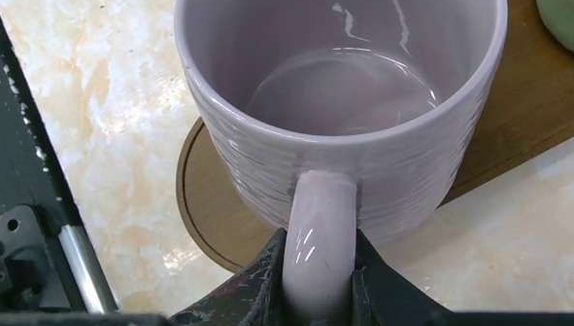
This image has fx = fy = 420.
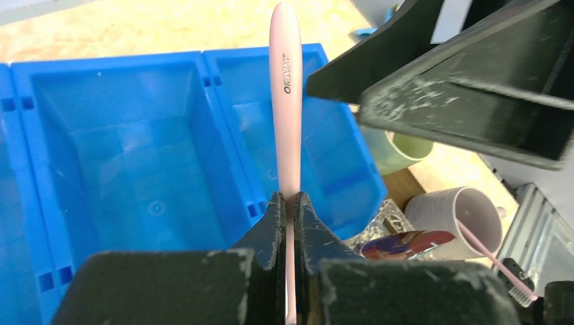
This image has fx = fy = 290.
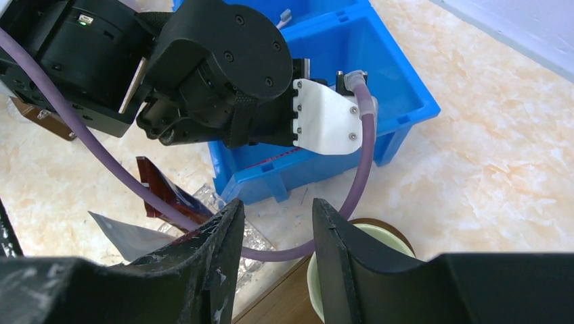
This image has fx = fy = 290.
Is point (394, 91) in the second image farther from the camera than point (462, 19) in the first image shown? No
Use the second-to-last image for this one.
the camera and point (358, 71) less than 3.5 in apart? No
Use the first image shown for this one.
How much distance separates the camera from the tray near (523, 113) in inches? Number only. 7.3
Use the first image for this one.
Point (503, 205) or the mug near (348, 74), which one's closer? mug near (348, 74)
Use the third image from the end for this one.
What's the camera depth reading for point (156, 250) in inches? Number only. 9.6
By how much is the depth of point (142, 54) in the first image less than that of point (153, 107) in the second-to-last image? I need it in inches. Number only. 2.7
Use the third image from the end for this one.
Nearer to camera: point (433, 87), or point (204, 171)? point (433, 87)
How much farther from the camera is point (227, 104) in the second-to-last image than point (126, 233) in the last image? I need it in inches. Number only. 2.4
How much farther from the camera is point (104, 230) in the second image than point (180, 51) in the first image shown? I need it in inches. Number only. 7.5
